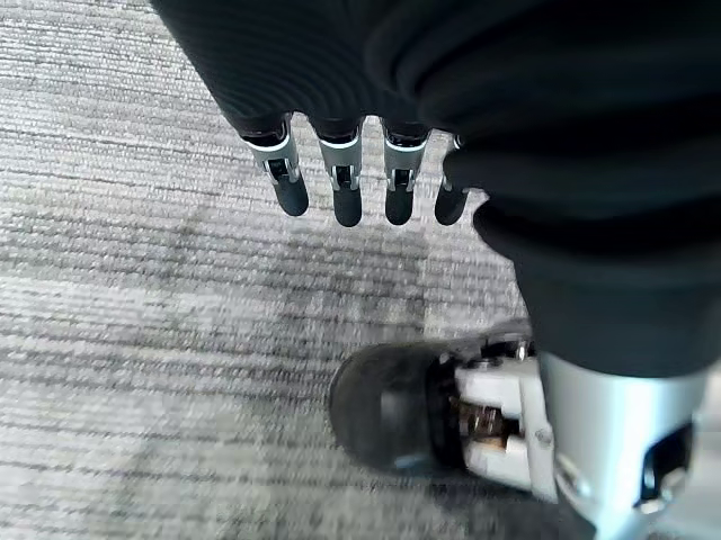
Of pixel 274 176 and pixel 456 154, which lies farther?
pixel 274 176

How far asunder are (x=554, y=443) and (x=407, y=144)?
0.11 m

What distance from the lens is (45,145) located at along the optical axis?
0.707ft

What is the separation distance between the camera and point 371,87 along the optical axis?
0.08m

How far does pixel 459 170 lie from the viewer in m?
0.07

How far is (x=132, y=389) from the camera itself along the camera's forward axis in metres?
0.18

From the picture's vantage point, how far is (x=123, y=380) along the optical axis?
0.18 meters

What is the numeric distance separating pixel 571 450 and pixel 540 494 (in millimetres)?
56

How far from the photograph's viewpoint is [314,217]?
223mm

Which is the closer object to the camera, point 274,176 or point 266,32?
point 266,32

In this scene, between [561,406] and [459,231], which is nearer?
[561,406]

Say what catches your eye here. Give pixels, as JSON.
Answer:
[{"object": "carpet", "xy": [136, 316]}]

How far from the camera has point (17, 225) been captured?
0.659 ft

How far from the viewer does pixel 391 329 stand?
0.686 ft

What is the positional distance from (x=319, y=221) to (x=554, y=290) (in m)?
0.18

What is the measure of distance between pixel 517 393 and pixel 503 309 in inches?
3.94

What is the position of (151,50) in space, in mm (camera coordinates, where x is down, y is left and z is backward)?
(-165, 149, -242)

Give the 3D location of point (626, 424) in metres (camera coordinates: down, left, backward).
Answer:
(0.027, -0.051, -0.070)
